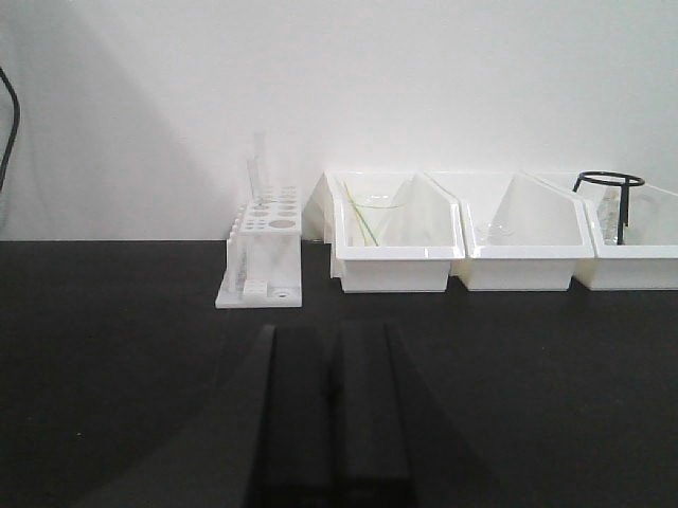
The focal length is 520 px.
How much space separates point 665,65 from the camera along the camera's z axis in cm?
79.9

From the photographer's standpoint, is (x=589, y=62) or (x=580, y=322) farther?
(x=589, y=62)

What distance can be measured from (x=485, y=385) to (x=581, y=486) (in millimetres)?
119

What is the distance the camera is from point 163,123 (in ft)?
2.52

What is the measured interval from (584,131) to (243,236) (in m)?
0.57

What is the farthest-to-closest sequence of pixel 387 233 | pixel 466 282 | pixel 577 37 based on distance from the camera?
pixel 577 37 > pixel 387 233 > pixel 466 282

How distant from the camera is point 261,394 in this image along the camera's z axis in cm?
8.7

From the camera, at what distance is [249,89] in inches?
30.07

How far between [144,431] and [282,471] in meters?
0.37

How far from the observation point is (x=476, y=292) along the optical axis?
65.3cm

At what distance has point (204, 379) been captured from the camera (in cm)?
46.5

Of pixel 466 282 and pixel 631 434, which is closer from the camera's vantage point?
pixel 631 434

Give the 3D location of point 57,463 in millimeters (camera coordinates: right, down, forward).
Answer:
(-187, 162, 366)

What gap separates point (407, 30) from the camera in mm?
753

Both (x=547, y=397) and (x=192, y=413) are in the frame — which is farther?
(x=547, y=397)

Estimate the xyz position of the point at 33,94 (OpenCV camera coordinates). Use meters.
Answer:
(-0.413, -0.192, 0.741)

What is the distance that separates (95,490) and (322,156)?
56.0 centimetres

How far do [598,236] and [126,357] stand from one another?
54.9cm

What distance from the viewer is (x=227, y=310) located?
1.952ft

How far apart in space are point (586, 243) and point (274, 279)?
1.241 ft

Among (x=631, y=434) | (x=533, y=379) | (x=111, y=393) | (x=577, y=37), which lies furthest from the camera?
(x=577, y=37)

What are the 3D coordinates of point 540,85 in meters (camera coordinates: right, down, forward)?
(0.322, -0.220, 0.794)

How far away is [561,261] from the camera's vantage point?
0.64 m
